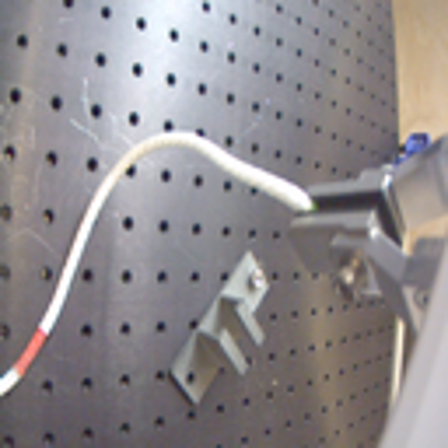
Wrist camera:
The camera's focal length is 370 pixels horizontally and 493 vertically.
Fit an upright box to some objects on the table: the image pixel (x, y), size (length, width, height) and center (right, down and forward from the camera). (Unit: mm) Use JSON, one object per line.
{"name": "gray metal bracket", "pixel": [211, 348], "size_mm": [88, 32, 29], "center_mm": [6, 55, 249]}

